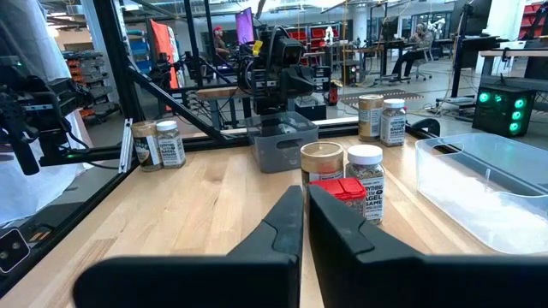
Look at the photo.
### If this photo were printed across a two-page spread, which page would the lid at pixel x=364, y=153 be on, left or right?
right

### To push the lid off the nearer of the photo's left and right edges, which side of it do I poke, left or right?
left

